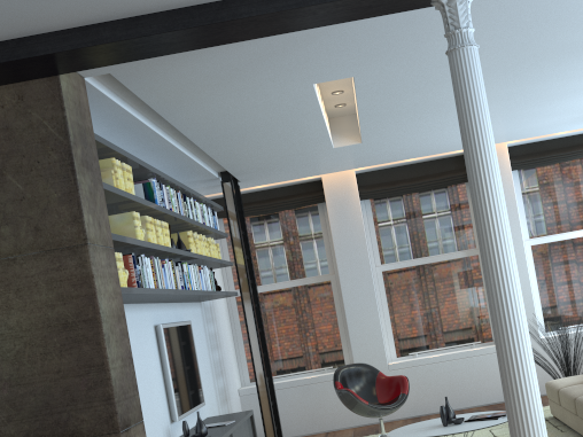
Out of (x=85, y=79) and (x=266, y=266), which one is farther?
(x=266, y=266)

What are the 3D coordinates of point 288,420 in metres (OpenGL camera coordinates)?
(-0.04, -2.40, -11.96)

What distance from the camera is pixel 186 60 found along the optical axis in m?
5.97

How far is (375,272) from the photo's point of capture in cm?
1234

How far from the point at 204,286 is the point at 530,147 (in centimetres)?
513

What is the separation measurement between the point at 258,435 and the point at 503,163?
14.2ft

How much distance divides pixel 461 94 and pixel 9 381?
2.76m

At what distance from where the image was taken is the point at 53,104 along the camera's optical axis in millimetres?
5475

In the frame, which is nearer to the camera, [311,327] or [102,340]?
[102,340]

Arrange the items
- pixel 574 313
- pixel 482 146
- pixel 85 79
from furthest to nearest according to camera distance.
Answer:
1. pixel 574 313
2. pixel 85 79
3. pixel 482 146

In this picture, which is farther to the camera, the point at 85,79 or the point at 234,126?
the point at 234,126

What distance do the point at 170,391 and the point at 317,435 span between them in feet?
12.8

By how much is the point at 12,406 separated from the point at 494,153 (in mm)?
2816

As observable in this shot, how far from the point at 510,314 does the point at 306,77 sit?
2631 millimetres

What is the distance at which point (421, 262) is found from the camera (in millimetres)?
12293

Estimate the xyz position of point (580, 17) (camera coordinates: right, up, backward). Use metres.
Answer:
(1.83, 1.27, -6.48)

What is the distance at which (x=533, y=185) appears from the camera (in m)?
12.3

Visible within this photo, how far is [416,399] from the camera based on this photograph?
38.9 feet

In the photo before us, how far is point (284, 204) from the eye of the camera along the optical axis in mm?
12358

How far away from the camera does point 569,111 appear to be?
10301 mm

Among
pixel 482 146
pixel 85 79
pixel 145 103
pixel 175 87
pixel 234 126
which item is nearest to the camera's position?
pixel 482 146

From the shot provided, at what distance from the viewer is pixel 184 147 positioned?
9.00m

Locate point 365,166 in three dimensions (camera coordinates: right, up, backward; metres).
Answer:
(0.86, 0.59, -11.88)
